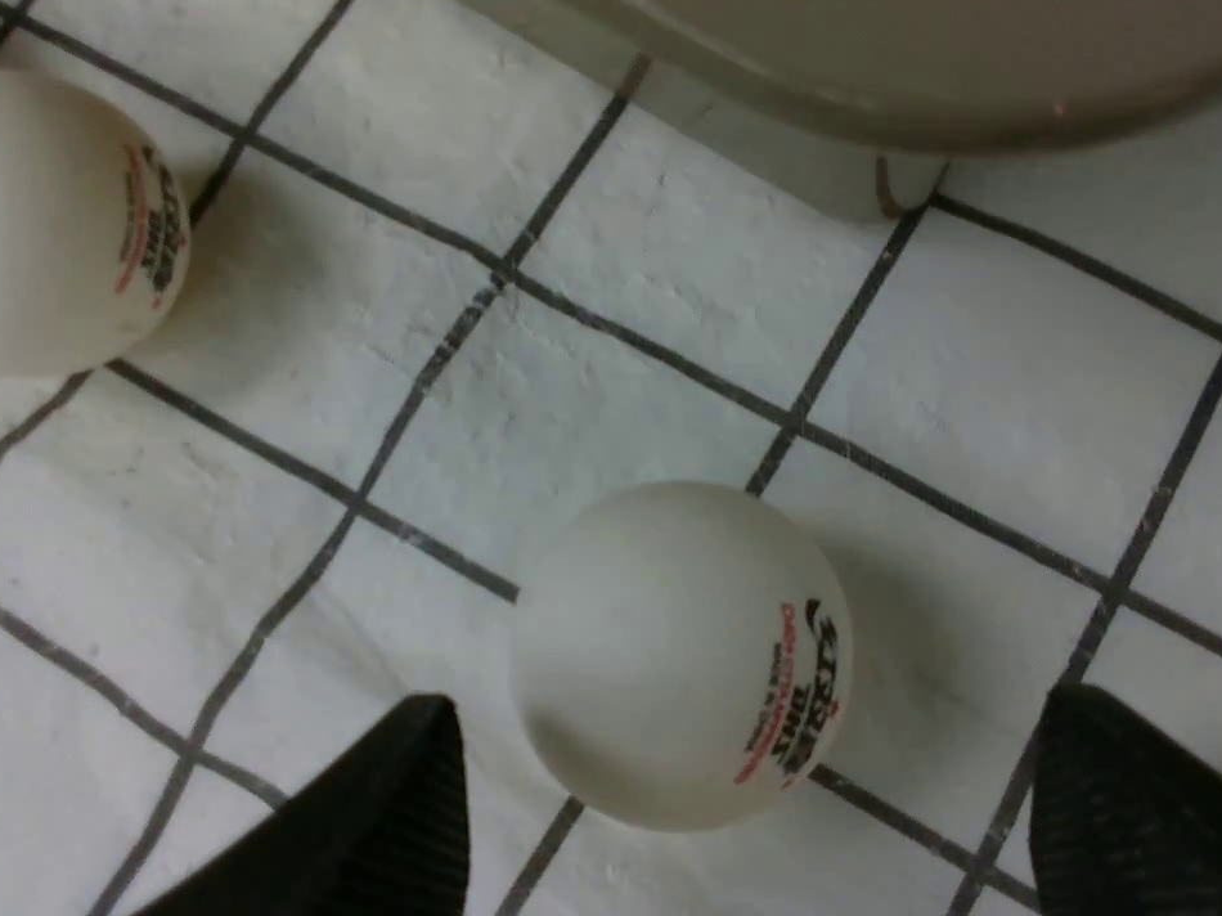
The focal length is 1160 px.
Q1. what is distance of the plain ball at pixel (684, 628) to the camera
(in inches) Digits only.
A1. 4.7

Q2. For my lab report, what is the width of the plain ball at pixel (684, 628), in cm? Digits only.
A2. 3.8

